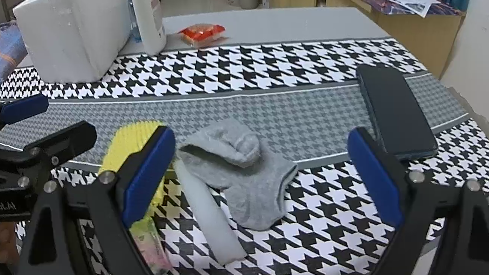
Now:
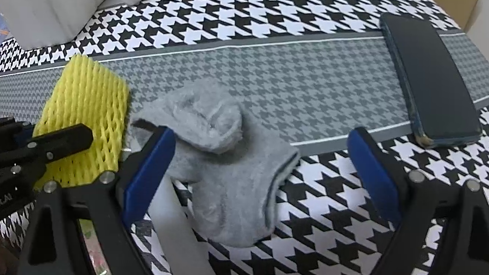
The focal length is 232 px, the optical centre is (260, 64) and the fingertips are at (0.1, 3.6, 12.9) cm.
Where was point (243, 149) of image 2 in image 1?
[258, 166]
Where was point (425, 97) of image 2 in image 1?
[389, 126]
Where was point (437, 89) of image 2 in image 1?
[399, 120]
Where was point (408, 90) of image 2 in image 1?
[375, 123]
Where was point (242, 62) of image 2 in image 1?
[251, 107]
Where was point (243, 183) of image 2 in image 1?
[262, 186]
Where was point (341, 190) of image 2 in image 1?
[327, 191]
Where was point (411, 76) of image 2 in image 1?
[377, 112]
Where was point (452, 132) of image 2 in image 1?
[411, 149]
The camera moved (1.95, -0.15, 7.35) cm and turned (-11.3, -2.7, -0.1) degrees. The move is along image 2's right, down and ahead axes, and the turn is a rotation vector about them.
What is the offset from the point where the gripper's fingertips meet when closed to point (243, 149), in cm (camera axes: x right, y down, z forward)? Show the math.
In image 1: (258, 166)
Lens distortion: too large to triangulate
Depth by eye ~ 14.3 cm
Right of the camera ~ -1.1 cm
Down from the camera ~ 5.5 cm
From the fingertips = (right, down, depth) - fingertips = (-1.1, 5.5, 14.3) - (0.1, 3.6, 12.9) = (-1.2, 1.9, 1.4) cm
Would the fingertips close on that exact spot? no
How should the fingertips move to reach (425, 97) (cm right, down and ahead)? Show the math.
In image 1: (389, 126)
Lens distortion: too large to triangulate
Depth by eye ~ 15.1 cm
Right of the camera ~ 13.3 cm
Down from the camera ~ 2.7 cm
From the fingertips = (right, down, depth) - fingertips = (13.3, 2.7, 15.1) - (0.1, 3.6, 12.9) = (13.2, -0.9, 2.2) cm
Would the fingertips close on that exact spot? no
